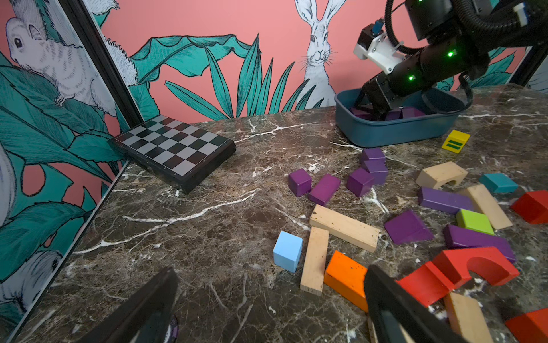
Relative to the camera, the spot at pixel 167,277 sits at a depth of 8.7 cm.
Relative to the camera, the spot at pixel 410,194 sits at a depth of 31.6 cm.
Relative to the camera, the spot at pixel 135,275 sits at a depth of 25.1 cm.
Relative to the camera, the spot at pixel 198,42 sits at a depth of 48.0 cm.
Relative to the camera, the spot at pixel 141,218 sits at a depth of 31.8 cm.
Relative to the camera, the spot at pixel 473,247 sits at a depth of 23.5 cm.
